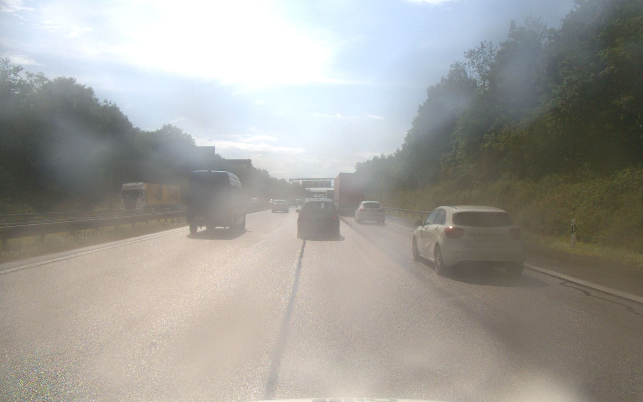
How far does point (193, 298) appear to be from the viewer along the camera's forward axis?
8335 mm

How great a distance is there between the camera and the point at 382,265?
12.9m

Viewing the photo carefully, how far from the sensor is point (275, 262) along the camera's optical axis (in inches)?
535

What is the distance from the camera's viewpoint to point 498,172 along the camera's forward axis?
47289 millimetres

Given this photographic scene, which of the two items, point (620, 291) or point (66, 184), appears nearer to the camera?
point (620, 291)

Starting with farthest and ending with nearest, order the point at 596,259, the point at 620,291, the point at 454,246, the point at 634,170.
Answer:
the point at 634,170, the point at 596,259, the point at 454,246, the point at 620,291

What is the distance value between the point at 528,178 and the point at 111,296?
119 feet

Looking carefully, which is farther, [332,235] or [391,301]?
[332,235]

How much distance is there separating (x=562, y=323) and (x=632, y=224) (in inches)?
613

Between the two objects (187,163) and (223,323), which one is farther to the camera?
(187,163)

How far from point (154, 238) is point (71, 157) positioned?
50877 mm

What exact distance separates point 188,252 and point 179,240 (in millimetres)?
3936

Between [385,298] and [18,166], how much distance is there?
2811 inches

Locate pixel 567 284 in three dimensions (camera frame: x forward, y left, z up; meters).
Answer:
(10.19, -4.53, -1.56)

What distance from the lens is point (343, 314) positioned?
7341mm

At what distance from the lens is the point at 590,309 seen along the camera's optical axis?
7830mm

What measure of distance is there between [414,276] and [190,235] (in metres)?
13.8

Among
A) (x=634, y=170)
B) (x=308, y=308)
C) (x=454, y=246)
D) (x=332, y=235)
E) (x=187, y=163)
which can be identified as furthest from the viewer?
(x=187, y=163)

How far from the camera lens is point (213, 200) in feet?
73.0

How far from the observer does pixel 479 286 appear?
9.80 metres

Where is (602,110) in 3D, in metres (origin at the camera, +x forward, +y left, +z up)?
(28.87, -14.74, 4.44)

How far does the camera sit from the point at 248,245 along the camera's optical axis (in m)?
18.2

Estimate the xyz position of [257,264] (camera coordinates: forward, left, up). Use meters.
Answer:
(13.00, 1.67, -1.53)
